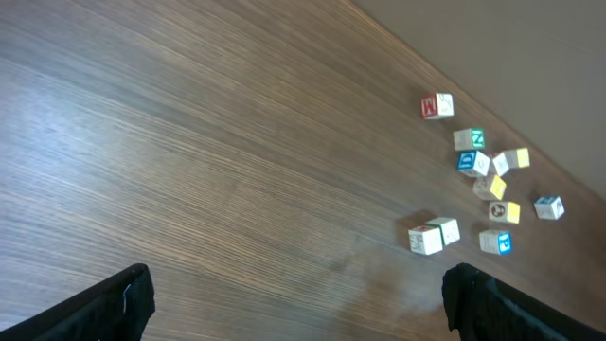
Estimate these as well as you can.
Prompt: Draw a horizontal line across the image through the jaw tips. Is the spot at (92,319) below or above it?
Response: below

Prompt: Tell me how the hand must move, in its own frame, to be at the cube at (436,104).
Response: 18.5 cm to the right; 3.2 cm down; 35.2 cm forward

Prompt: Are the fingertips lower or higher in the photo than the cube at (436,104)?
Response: lower

